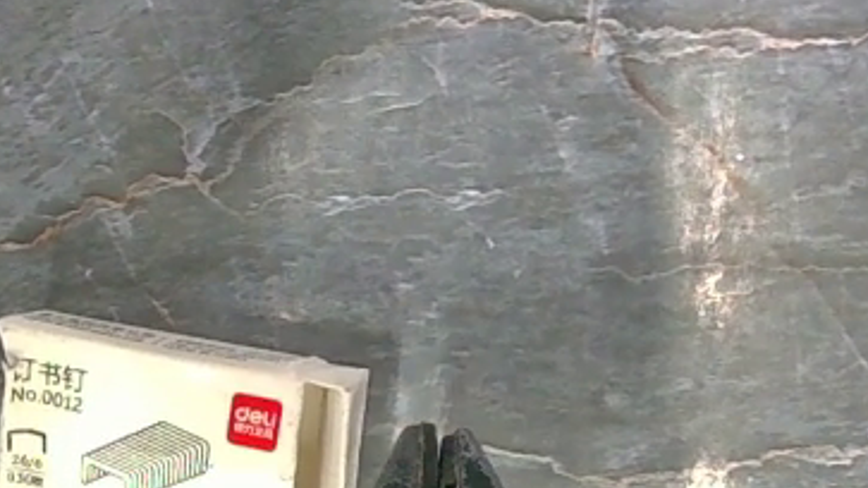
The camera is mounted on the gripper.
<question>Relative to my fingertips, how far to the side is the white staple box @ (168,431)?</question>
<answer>Looks like 4.3 cm to the left.</answer>
